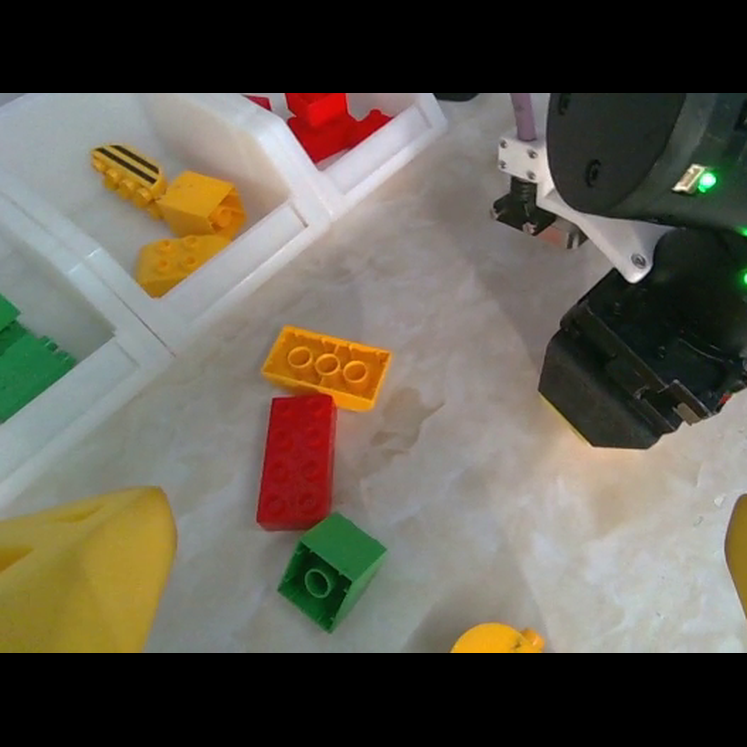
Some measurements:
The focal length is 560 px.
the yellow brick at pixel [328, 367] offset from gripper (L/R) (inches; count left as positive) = 2.6
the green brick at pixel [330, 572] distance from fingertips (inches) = 6.8
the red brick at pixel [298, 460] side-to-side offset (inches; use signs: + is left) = 2.9
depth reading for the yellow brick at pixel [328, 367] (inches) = 12.1
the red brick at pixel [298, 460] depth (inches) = 10.7
